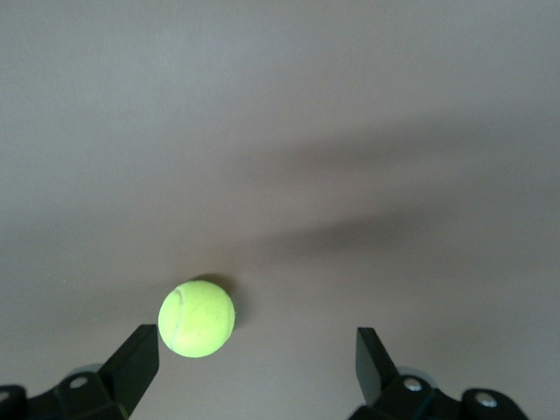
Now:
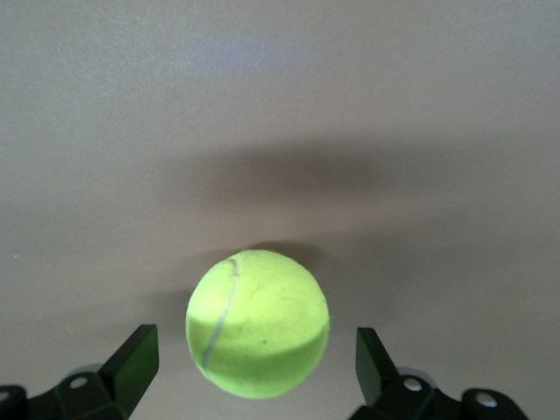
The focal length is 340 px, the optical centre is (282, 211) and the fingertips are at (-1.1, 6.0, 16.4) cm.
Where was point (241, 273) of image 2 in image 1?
[184, 301]
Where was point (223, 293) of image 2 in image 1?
[176, 312]
